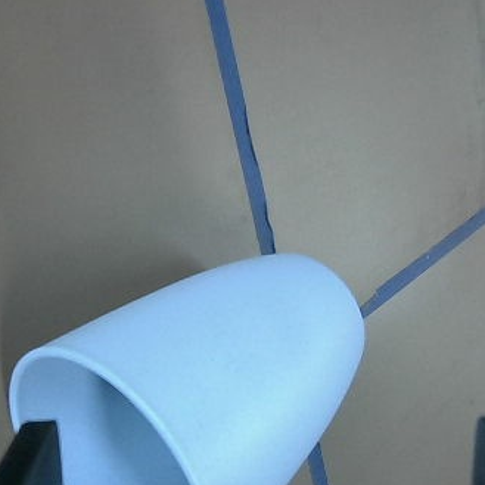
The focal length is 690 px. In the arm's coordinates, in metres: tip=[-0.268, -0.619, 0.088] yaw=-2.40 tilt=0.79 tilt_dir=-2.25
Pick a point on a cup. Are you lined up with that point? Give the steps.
Cup: at (190, 400)
Spot straight below the gripper: (217, 415)
Error right in the picture ≈ -0.005 m
Error up in the picture ≈ 0.005 m
Picture right, in the arm's axes = (cos(yaw), sin(yaw)) = (cos(-2.40), sin(-2.40)) = (-0.737, -0.675)
Picture up, in the arm's axes = (-sin(yaw), cos(yaw)) = (0.675, -0.737)
Move = error right × picture right + error up × picture up = -0.005 × (-0.737, -0.675) + 0.005 × (0.675, -0.737) = (0.007, 0.000) m
New position = tip + move = (-0.268, -0.619) + (0.007, 0.000) = (-0.261, -0.619) m
Distance to move = √(0.007² + 0.000²) = 0.007 m
Lined up (within 0.02 m)? 0.007 < 0.02, so yes
